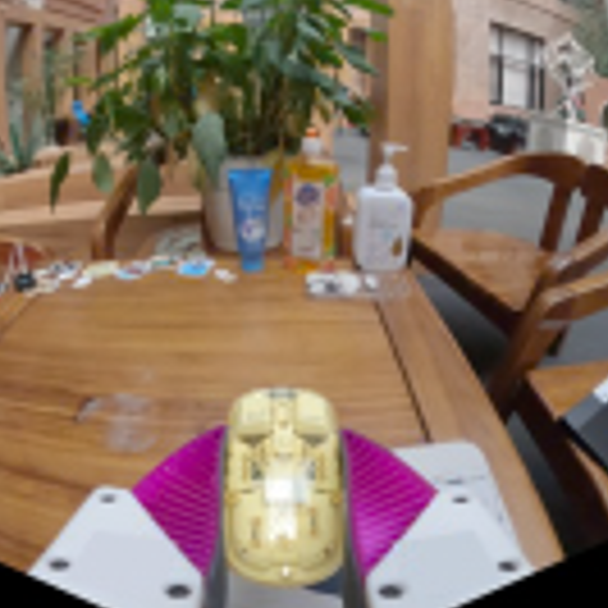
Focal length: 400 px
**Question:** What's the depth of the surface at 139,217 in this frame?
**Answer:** 147.6 cm

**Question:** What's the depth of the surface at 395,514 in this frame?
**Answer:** 9.6 cm

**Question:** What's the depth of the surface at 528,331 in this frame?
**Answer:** 66.0 cm

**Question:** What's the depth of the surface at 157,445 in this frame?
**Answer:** 32.4 cm

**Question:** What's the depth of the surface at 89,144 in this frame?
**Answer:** 101.4 cm

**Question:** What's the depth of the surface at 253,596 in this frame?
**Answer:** 21.1 cm

